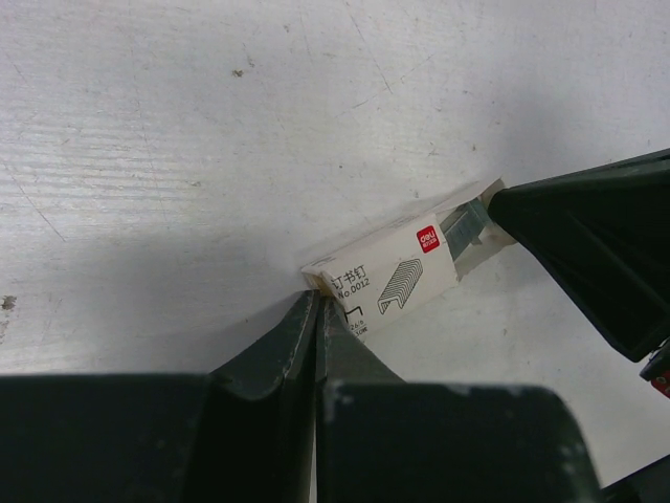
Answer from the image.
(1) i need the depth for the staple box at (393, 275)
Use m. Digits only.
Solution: 0.147
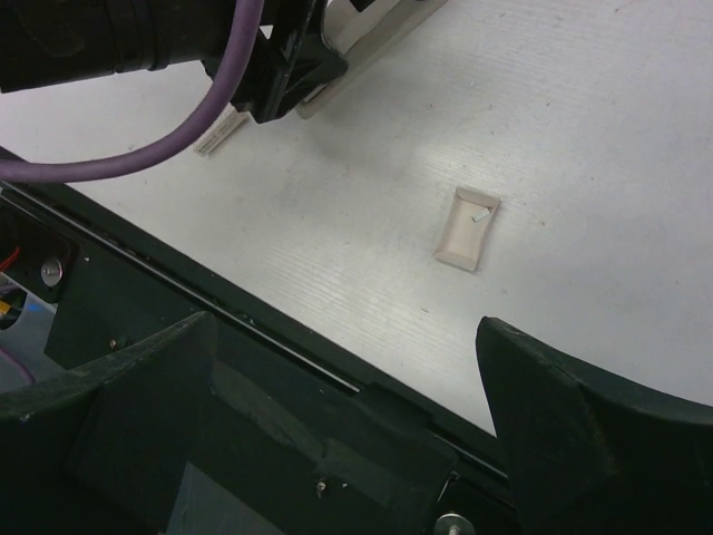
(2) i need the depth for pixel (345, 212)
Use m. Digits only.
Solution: 0.342
